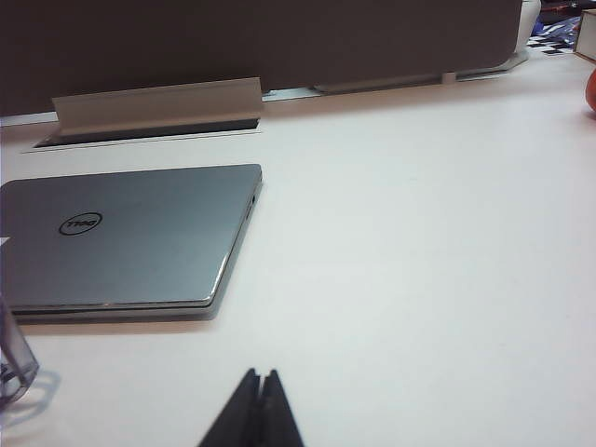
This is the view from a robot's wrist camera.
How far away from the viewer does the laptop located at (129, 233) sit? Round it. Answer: Around 39 centimeters
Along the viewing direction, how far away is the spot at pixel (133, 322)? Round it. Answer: Around 32 centimeters
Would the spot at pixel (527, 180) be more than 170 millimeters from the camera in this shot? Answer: Yes
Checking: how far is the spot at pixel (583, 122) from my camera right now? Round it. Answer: Around 54 centimeters
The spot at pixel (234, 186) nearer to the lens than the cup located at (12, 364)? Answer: No
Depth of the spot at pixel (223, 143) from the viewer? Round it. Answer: Around 62 centimeters
